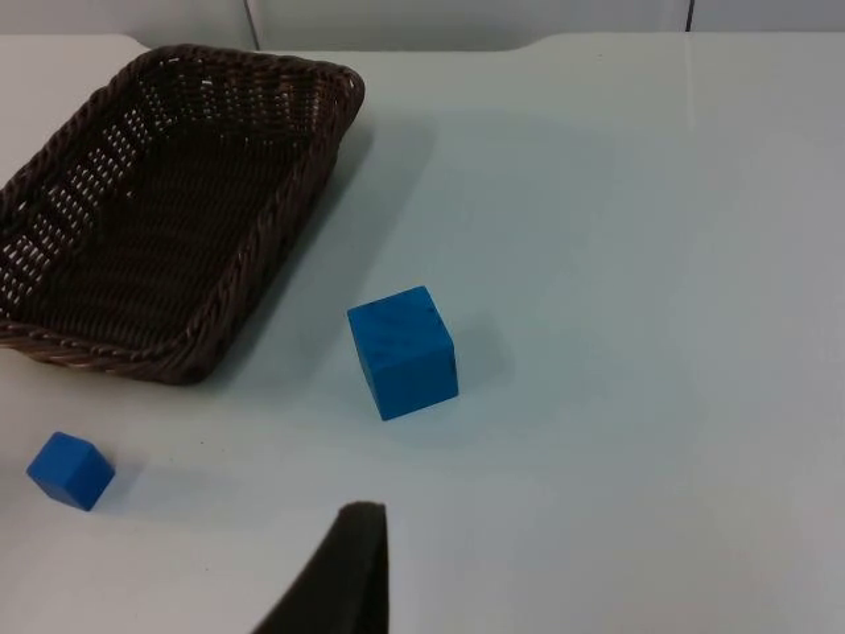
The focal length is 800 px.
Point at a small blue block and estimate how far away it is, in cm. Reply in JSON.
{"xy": [71, 472], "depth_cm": 43.6}
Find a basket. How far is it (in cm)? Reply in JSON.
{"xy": [153, 218], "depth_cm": 59.6}
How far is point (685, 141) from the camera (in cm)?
61.5
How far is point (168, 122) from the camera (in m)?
0.651
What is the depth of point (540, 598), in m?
0.398
